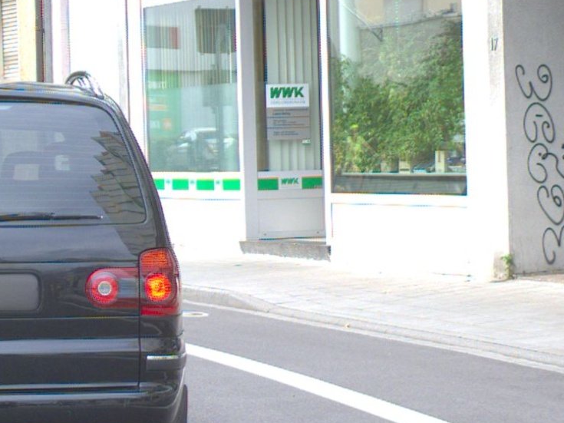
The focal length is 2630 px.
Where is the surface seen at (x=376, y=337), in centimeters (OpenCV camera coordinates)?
(72, 96, 2023)

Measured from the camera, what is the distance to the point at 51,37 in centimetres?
3581

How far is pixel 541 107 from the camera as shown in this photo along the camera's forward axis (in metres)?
22.5

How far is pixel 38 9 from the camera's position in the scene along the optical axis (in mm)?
36849

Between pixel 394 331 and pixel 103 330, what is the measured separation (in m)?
11.0

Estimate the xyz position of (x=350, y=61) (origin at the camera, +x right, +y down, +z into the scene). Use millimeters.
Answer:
(679, -1482, 26096)

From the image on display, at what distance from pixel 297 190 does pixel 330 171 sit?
223cm

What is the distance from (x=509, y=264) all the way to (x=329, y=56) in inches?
320

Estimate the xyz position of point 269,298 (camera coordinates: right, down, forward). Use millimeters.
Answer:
(-110, 760, 23146)

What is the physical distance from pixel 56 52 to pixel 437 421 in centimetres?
2228

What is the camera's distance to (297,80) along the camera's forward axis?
28.6m

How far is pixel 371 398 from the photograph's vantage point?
15362mm

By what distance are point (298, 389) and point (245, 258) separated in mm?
13297

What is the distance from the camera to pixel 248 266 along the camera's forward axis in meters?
27.9

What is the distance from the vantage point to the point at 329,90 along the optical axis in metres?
30.7

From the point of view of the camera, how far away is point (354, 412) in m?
14.6

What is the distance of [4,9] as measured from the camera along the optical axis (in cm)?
3802
